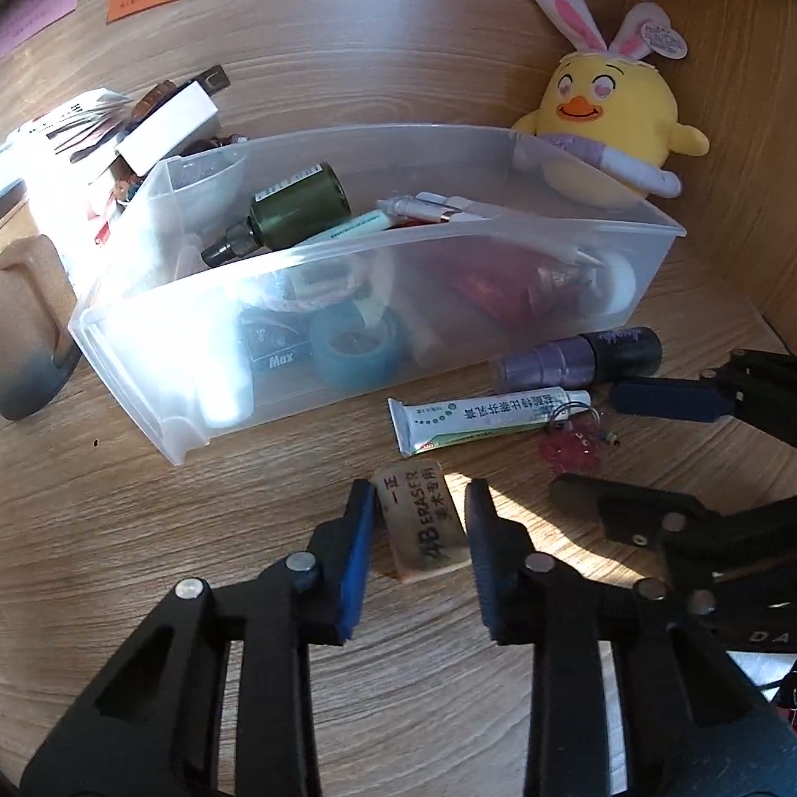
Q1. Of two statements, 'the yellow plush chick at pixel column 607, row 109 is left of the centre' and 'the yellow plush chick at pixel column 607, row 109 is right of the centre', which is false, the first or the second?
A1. the first

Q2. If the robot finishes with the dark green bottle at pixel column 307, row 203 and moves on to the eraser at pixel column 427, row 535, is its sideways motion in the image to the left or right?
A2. right

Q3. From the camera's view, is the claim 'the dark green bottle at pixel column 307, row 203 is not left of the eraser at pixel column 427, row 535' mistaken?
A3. yes

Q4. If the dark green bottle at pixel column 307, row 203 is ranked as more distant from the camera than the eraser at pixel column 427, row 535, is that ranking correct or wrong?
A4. correct

